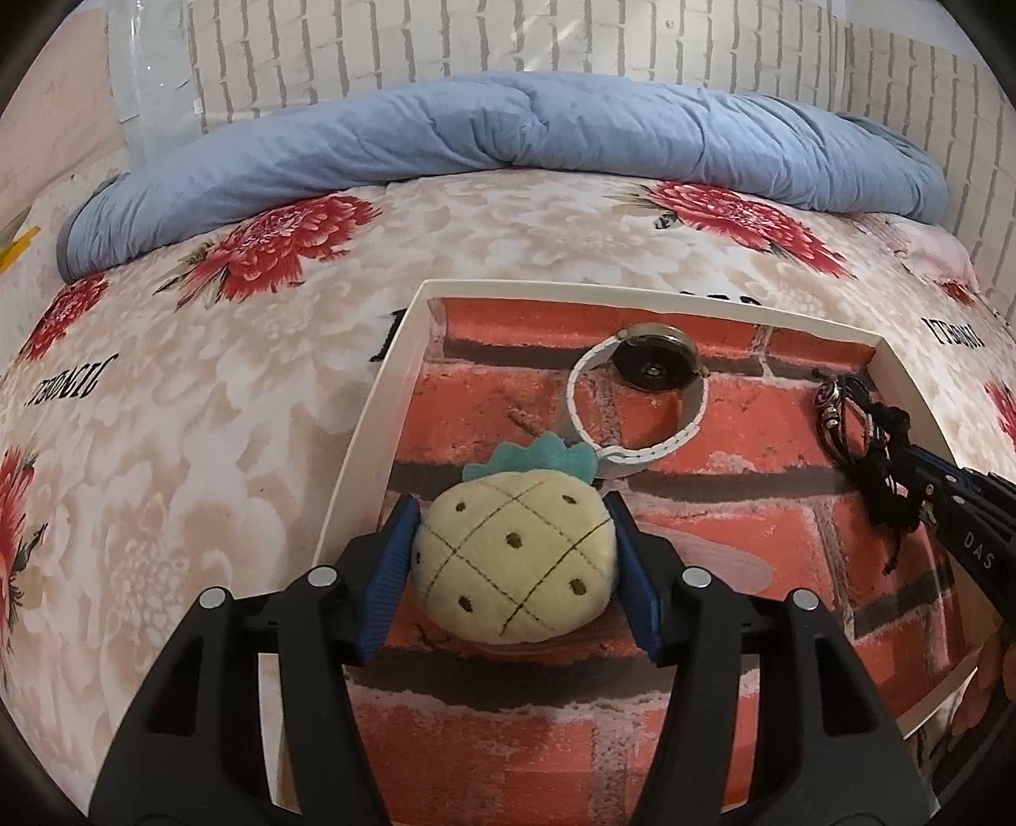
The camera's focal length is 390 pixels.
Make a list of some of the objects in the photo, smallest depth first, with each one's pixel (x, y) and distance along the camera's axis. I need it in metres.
1. brick pattern tray: [565, 729], 0.094 m
2. white strap watch: [652, 357], 0.170 m

